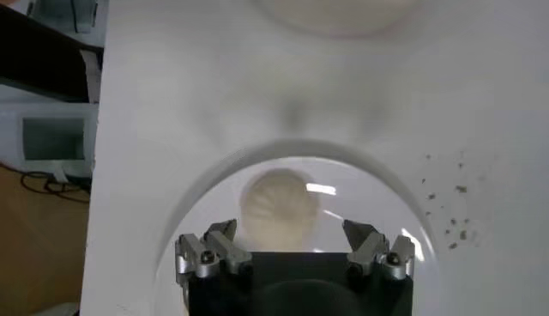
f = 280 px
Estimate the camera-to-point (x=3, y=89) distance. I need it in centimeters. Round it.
approx. 81 cm
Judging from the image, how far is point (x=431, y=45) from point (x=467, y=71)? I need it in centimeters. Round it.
approx. 6 cm
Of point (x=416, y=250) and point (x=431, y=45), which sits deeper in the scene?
point (x=431, y=45)
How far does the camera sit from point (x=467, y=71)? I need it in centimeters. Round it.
approx. 37 cm
